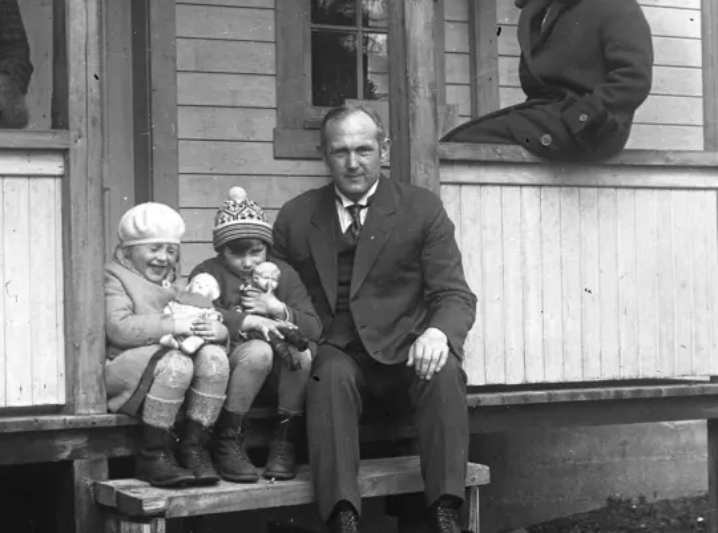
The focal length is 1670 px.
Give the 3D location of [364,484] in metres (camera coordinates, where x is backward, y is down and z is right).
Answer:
(-6.07, 0.79, 0.02)

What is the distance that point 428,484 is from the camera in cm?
592

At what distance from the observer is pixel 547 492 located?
8.46 meters

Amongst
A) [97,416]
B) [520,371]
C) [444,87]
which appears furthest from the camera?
[444,87]

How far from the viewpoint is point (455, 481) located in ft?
19.3

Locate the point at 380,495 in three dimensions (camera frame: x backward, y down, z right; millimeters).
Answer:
(-6189, 841, 79)

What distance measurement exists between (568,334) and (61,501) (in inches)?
91.4

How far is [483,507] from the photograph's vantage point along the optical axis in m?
8.24

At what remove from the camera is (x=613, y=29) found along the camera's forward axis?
271 inches

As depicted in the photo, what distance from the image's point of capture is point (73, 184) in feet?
18.4

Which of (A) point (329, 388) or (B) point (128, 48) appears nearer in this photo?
(A) point (329, 388)

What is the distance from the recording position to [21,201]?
5.55 meters

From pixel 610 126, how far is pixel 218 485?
7.50ft

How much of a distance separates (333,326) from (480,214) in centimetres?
93

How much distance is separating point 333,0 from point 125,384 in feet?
10.1

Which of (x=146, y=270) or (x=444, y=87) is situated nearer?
(x=146, y=270)

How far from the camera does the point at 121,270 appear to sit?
18.9 ft

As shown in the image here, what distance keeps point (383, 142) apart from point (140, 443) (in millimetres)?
1587

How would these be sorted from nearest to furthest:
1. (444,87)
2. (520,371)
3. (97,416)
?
(97,416) → (520,371) → (444,87)

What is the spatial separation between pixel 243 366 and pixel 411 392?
0.65 meters

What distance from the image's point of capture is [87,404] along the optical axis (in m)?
5.63

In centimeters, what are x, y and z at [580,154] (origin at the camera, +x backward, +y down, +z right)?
(-690, -46, 90)
